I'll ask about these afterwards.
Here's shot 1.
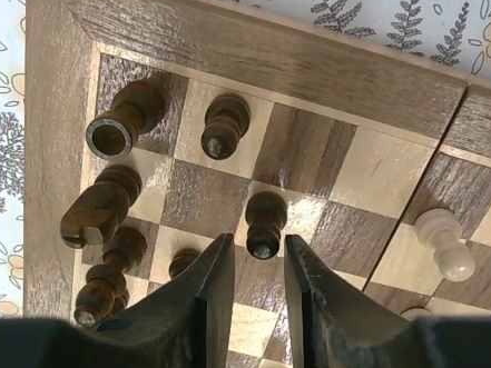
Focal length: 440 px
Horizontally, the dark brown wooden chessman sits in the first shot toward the left.
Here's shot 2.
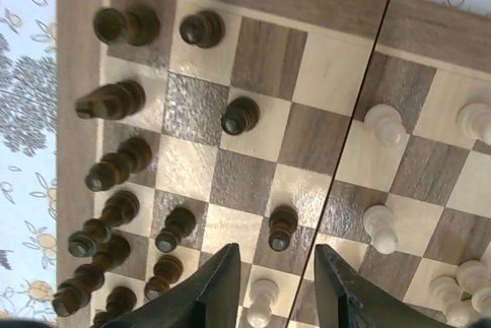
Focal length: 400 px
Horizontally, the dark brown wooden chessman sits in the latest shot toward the left.
